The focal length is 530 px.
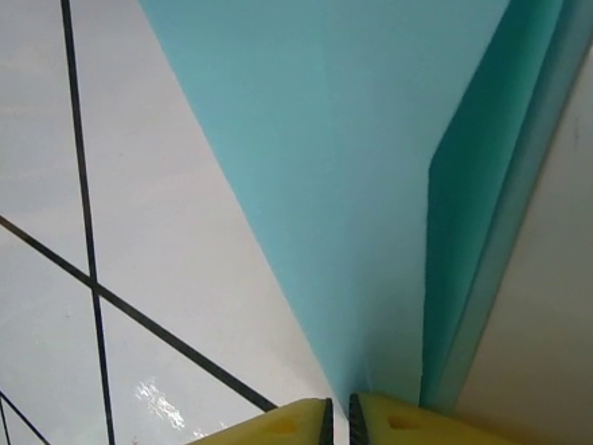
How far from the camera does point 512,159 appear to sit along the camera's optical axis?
0.064 m

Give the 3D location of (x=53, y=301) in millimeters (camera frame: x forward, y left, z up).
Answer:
(177, 79, -26)

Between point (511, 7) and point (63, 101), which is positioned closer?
point (511, 7)

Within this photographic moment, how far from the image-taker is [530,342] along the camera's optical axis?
7.0 cm

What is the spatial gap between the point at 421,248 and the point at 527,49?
0.101 ft

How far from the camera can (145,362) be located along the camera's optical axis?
0.477ft

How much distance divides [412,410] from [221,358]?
53 millimetres

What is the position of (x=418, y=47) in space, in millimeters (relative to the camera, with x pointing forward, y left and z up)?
(69, -16, 23)

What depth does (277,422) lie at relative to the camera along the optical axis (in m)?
0.079

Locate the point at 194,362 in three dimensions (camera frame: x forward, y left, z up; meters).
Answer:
(0.129, 0.024, -0.034)

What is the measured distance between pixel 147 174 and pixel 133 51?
26 millimetres

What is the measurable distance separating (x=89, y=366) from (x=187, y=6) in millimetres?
122

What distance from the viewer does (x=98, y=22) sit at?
0.117 m

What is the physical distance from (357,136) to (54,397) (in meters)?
0.176

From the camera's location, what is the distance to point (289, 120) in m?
0.088

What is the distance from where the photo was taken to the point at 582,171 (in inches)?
2.35

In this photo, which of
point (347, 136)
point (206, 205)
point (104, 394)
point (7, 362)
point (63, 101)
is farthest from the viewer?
point (7, 362)

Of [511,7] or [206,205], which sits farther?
[206,205]

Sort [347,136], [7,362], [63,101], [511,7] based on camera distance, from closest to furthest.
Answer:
[511,7]
[347,136]
[63,101]
[7,362]

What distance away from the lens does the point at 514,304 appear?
70mm

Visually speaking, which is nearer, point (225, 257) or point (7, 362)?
point (225, 257)

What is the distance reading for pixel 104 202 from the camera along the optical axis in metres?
0.136
